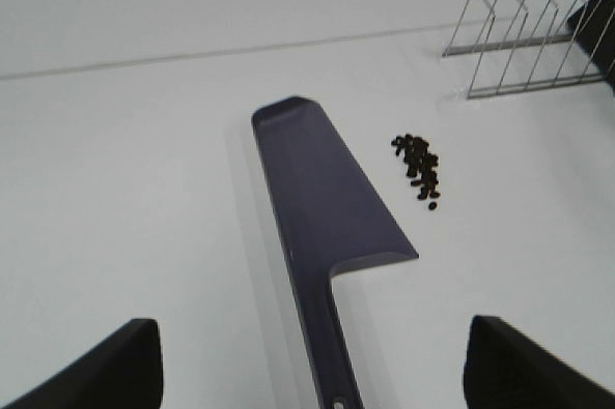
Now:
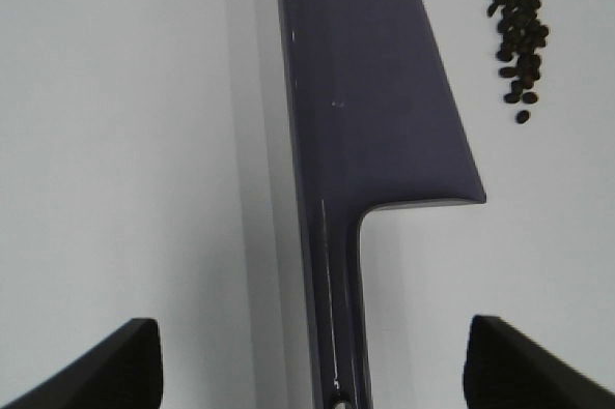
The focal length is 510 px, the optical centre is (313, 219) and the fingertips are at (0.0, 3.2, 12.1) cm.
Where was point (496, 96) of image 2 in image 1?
[411, 197]
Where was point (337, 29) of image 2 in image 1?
[300, 174]
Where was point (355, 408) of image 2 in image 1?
[349, 402]
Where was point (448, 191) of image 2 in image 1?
[389, 249]
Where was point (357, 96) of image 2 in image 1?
[319, 208]
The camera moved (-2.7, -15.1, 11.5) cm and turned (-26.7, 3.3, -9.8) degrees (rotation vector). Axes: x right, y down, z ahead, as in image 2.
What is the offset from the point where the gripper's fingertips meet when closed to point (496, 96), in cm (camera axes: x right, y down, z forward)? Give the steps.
Same point in image 1: (411, 197)
Lens distortion: small
Corrected for the turn = (411, 197) rotated by (26.7, -3.3, 9.8) degrees = (416, -45)
Disparity in y = -45 - 96 = -141 px
Pixels from centre = -45 - 219 = -264 px
Depth = (focal length * move down - pixels from centre * move ahead) / disparity = (510 * (-15.1) - (-264) * 11.5) / (-141) = (-7701 - (-3036)) / (-141) = -4665 / (-141) = 33.1 cm
Right of the camera ~ 11.7 cm
Down from the camera ~ -7.9 cm
From the fingertips = (right, down, depth) - fingertips = (11.7, -7.9, 33.1) - (0.0, 3.2, 12.1) = (11.7, -11.1, 21.0) cm
Would the fingertips close on that exact spot? no
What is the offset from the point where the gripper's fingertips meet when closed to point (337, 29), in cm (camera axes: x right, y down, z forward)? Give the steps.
Same point in image 1: (300, 174)
Lens distortion: small
Corrected for the turn = (300, 174) rotated by (26.7, -3.3, 9.8) degrees = (298, -101)
Disparity in y = -101 - 29 = -130 px
Pixels from centre = -101 - 219 = -320 px
Depth = (focal length * move down - pixels from centre * move ahead) / disparity = (510 * (-15.1) - (-320) * 11.5) / (-130) = (-7701 - (-3680)) / (-130) = -4021 / (-130) = 30.9 cm
Right of the camera = (x - centre x) * depth / focal length = (337 - 313) * 30.9 / 510 = 1.5 cm
Down from the camera = (y - centre y) * depth / focal length = (29 - 219) * 30.9 / 510 = -11.5 cm
From the fingertips = (right, down, depth) - fingertips = (1.5, -11.5, 30.9) - (0.0, 3.2, 12.1) = (1.5, -14.7, 18.8) cm
Would the fingertips close on that exact spot? no
